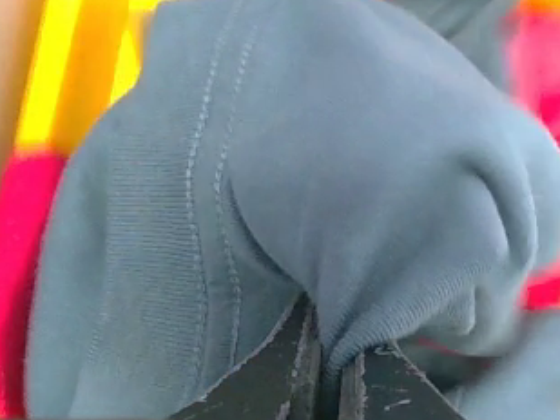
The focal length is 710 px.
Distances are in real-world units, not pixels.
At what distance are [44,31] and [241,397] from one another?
212 mm

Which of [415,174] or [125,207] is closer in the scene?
[415,174]

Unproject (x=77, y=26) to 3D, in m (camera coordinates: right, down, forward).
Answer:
(-0.073, -0.067, 0.270)

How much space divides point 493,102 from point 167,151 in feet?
0.224

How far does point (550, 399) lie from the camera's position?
229 millimetres

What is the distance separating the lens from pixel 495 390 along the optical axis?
221 mm

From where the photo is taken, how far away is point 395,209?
0.123 m

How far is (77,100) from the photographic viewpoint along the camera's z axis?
281 millimetres

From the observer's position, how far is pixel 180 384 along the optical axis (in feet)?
0.467

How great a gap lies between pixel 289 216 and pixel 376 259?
0.78 inches

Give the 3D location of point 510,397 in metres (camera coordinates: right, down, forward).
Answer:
(0.075, 0.061, 0.223)

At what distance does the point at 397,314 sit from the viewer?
4.68 inches

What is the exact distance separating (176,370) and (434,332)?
2.01 inches

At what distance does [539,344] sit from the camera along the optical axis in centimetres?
23.2

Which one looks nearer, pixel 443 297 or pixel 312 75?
pixel 443 297

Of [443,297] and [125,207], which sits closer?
[443,297]

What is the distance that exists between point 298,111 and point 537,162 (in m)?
0.051

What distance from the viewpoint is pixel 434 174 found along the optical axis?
4.91 inches

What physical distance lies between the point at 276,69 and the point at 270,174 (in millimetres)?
25

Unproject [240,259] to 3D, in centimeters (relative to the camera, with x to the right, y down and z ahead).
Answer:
(-0.7, 1.0, 14.0)

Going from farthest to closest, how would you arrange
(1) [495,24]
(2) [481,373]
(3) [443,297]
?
(1) [495,24], (2) [481,373], (3) [443,297]

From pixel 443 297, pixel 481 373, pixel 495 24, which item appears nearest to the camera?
pixel 443 297

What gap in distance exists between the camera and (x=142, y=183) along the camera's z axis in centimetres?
15.2
